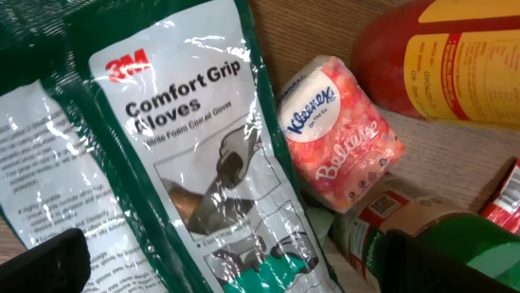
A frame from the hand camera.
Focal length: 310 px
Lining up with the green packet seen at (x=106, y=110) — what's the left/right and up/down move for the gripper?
Centering the claw on the green packet means moving it 5.0 cm left and 2.9 cm up.
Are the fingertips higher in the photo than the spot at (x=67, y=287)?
Yes.
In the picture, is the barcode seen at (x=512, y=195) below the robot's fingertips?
No.
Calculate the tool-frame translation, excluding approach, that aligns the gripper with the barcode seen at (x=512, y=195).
To center the barcode seen at (x=512, y=195) on the tool axis, the gripper moves 20.3 cm right and 6.5 cm down.
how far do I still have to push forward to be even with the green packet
Moving straight along its axis, the tool tip reaches the level of the green packet after 4.1 cm.
